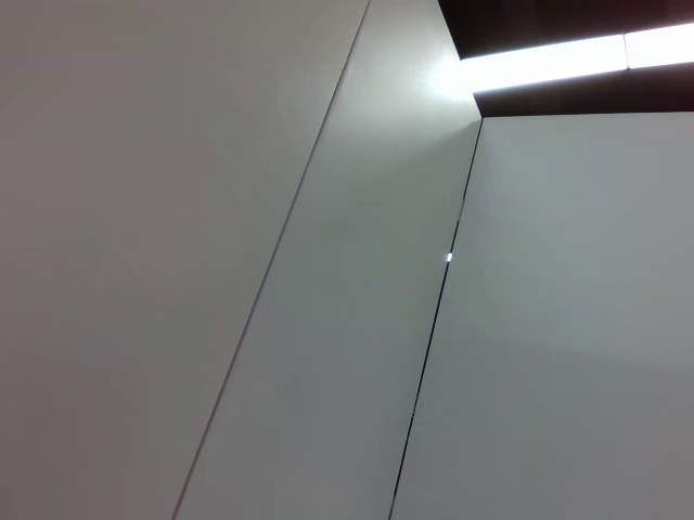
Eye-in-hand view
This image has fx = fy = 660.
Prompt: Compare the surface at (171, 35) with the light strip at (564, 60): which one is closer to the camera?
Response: That's the surface at (171, 35).

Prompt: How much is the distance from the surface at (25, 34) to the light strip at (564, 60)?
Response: roughly 2.856m

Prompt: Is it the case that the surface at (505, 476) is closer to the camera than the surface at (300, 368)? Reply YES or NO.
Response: NO.

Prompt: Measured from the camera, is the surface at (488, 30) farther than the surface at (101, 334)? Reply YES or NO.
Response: YES.

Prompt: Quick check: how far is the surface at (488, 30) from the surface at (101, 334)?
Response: 2.885m or so.

